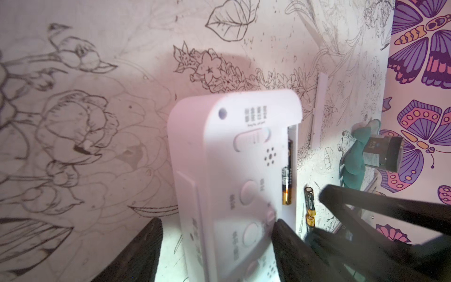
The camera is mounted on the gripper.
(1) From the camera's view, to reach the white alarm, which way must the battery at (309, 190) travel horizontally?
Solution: Left
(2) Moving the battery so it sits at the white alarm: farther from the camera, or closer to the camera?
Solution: Closer
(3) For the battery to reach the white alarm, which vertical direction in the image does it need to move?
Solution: Up
